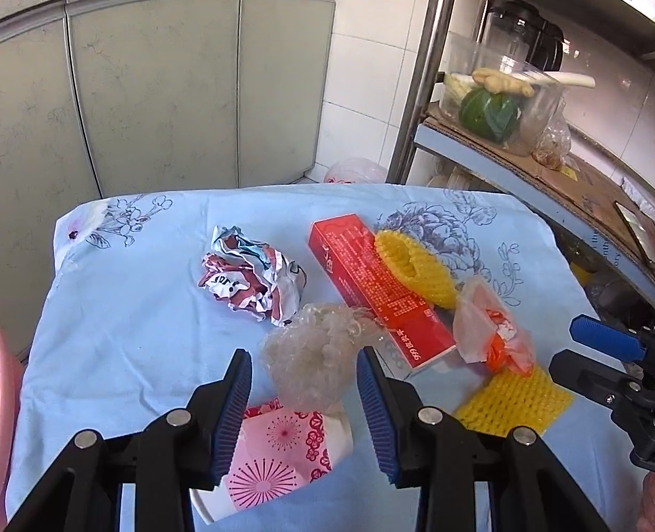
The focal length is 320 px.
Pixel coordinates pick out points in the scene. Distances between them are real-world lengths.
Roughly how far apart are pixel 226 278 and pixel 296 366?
80 mm

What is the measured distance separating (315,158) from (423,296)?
3.481 feet

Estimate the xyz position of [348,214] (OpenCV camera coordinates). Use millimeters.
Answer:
(18, -43, 270)

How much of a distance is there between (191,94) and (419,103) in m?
0.49

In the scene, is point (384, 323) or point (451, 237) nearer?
point (384, 323)

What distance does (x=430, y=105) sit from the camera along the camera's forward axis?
50.6 centimetres

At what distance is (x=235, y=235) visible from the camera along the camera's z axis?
20.4 cm

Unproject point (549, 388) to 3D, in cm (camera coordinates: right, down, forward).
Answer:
(16.0, 8.5, 17.9)

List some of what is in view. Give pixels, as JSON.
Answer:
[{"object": "clear plastic wad", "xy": [314, 361]}]

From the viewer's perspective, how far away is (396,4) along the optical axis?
673mm

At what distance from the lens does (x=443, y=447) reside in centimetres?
6.5

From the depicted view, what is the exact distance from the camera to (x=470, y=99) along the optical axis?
42.7 cm

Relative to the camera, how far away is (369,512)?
138 millimetres

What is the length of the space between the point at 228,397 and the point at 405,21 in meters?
0.98

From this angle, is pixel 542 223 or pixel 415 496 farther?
pixel 542 223

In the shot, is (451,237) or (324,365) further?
(451,237)

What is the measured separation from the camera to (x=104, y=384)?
157mm

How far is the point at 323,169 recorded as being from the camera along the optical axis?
1.19 metres
